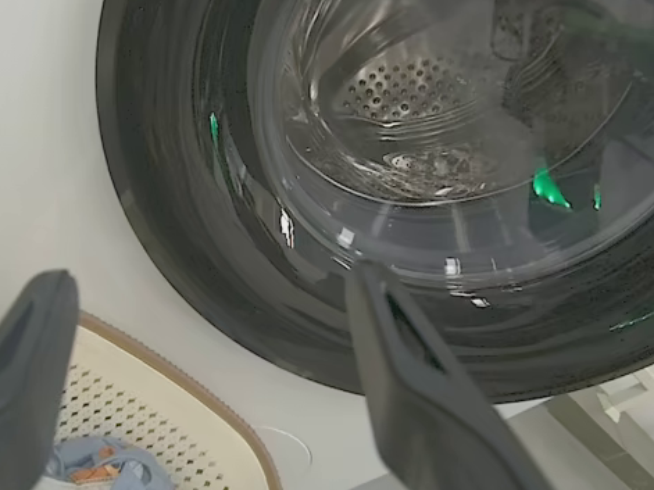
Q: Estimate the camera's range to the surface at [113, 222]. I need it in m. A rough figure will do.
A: 0.49 m
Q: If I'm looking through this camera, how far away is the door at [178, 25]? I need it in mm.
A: 369 mm
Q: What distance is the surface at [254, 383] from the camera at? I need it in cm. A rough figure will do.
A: 62 cm
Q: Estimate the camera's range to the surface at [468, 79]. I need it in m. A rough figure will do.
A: 0.49 m
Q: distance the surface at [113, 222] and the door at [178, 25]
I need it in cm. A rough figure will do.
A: 18 cm
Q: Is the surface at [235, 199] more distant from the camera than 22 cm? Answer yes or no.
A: yes
